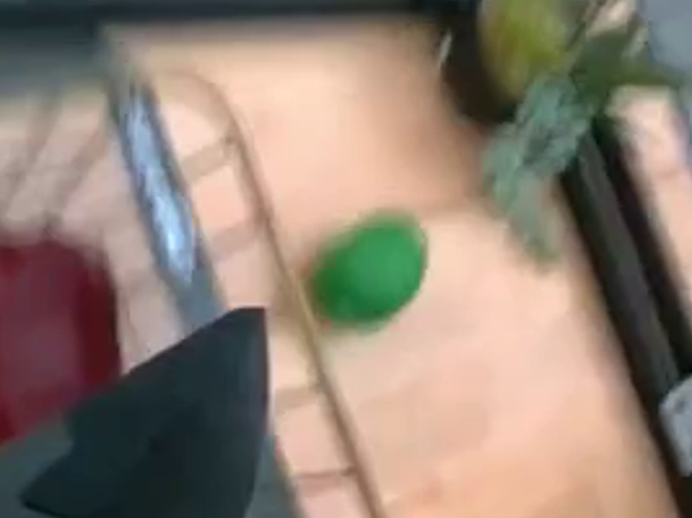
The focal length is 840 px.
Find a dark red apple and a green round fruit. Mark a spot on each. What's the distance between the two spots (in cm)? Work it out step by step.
Dark red apple: pixel (22, 343), depth ≈ 27.2 cm
Green round fruit: pixel (374, 260), depth ≈ 39.6 cm
Gap in the image plane ≈ 11.2 cm
Depth gap = 39.6 - 27.2 = 12.4 cm
Distance = √(gap in the image plane² + depth gap²) = √(11.2² + 12.4²) = 16.7 cm
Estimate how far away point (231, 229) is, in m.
0.403
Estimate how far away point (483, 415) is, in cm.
46.7
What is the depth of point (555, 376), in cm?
51.3
